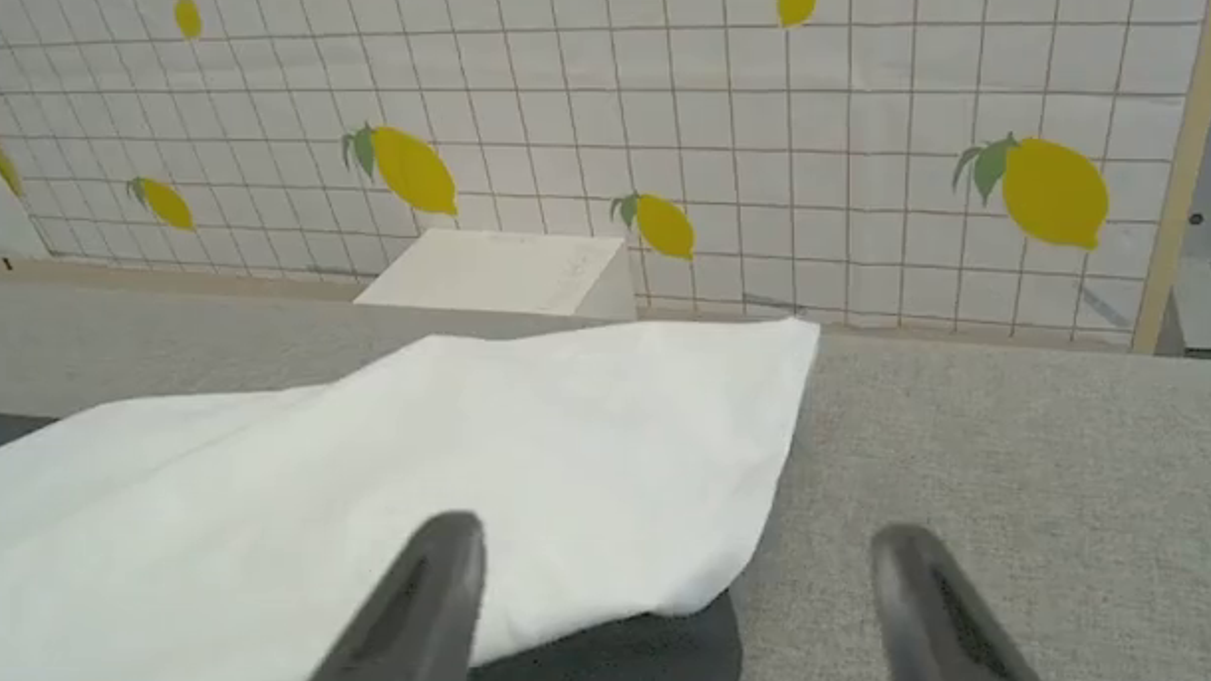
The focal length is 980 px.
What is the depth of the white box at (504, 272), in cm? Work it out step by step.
Actual size: about 23.9 cm
Opposite edges: (390, 265), (629, 280)
Size in the image = sqrt((629 - 390)^2 + (280 - 265)^2) = 239 px
Distance = focal length * actual size / size in the image = 980 * 23.9 / 239 = 98.0 cm
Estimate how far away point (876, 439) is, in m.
0.321
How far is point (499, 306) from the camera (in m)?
0.876
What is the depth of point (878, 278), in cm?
89.6
